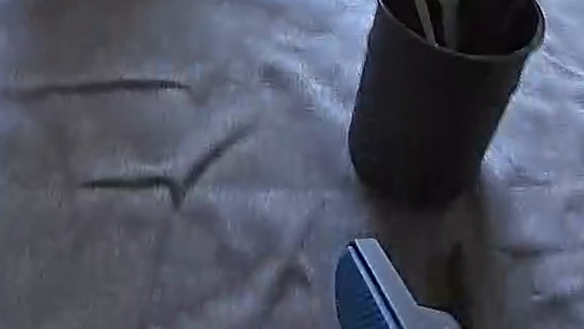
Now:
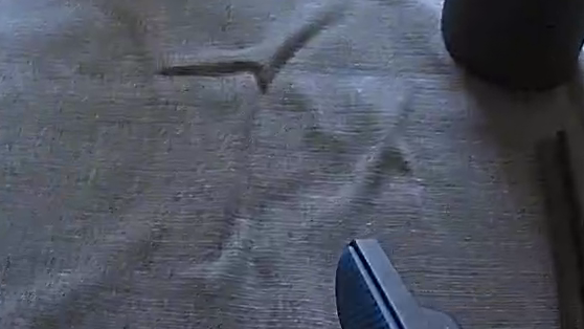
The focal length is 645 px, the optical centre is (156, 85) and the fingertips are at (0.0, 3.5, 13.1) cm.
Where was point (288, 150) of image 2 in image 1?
[198, 264]
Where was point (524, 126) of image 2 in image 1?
[421, 239]
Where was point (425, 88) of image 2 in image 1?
[329, 203]
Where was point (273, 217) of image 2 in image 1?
[183, 326]
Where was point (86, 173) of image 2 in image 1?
[15, 280]
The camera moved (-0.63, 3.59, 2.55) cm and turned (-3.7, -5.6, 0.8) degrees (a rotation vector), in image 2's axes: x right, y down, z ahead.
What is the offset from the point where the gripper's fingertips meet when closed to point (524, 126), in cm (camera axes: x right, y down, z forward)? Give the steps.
Match in image 1: (421, 239)
Lens distortion: too large to triangulate
Depth ~ 25.8 cm
Right of the camera ~ 16.7 cm
Down from the camera ~ 1.9 cm
From the fingertips = (right, down, depth) - fingertips = (16.7, 1.9, 25.8) - (0.0, 3.5, 13.1) = (16.7, -1.6, 12.7) cm
Between the fingers? no
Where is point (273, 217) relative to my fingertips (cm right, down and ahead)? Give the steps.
Match in image 1: (183, 326)
Lens distortion: too large to triangulate
Depth ~ 24.7 cm
Right of the camera ~ 4.6 cm
Down from the camera ~ 5.2 cm
From the fingertips = (right, down, depth) - fingertips = (4.6, 5.2, 24.7) - (0.0, 3.5, 13.1) = (4.6, 1.7, 11.6) cm
Between the fingers? no
